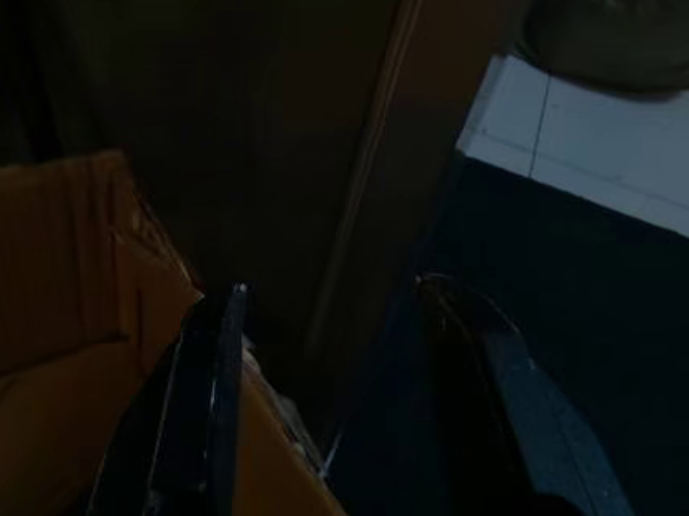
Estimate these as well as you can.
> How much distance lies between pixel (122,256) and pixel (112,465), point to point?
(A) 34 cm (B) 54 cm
(A)
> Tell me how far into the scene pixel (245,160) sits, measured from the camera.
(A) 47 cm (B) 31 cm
(A)
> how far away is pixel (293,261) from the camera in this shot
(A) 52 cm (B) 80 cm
(A)
